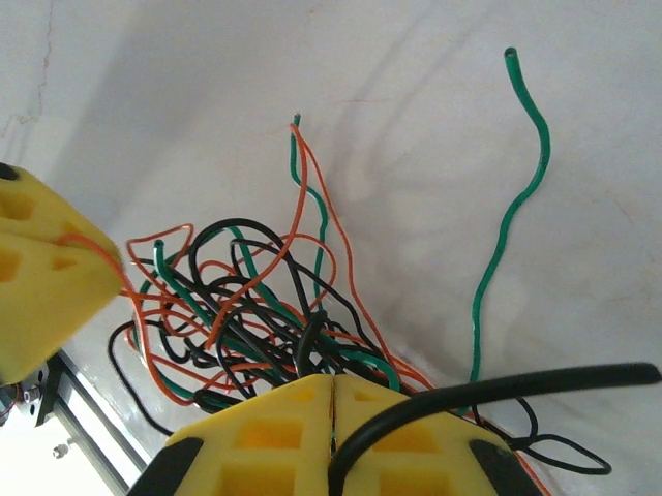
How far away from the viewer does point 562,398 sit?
0.140 metres

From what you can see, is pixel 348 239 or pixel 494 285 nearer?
pixel 494 285

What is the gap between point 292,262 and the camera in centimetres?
18.6

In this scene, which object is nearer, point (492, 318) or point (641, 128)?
point (641, 128)

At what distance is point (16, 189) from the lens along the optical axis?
0.113 metres

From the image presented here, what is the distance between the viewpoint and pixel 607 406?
0.133 metres

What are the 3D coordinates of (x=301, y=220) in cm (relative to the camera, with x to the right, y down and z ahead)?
(-1.3, -1.3, 19.2)

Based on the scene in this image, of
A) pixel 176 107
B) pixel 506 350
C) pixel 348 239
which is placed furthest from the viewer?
pixel 176 107

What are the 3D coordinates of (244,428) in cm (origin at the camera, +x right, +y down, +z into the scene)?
(-1.4, 3.1, 6.8)

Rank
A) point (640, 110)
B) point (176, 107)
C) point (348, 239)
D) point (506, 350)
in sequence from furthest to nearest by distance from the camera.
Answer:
point (176, 107), point (348, 239), point (506, 350), point (640, 110)

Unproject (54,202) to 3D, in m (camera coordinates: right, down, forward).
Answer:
(-0.080, -0.013, 0.117)

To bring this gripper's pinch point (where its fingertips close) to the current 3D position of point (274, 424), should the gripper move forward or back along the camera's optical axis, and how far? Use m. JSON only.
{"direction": "back", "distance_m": 0.023}

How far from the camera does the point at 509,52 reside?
142 millimetres

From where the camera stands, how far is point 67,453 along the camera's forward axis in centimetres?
32.2

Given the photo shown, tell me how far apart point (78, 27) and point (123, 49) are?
58 millimetres

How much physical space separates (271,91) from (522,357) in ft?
0.524

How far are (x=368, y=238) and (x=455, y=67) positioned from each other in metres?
0.074

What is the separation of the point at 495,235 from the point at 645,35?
0.074 m

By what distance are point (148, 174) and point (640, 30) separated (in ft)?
0.794

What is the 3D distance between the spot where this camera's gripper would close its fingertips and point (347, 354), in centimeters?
4.7

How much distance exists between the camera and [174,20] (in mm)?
229

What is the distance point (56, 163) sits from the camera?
0.996 feet

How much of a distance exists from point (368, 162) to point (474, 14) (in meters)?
0.066

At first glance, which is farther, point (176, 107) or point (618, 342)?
point (176, 107)

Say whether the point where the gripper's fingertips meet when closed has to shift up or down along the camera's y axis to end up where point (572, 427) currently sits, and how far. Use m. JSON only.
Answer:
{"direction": "down", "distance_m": 0.028}

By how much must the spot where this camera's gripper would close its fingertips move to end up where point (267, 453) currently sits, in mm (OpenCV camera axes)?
(-10, -3, -34)

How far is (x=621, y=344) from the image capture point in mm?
130
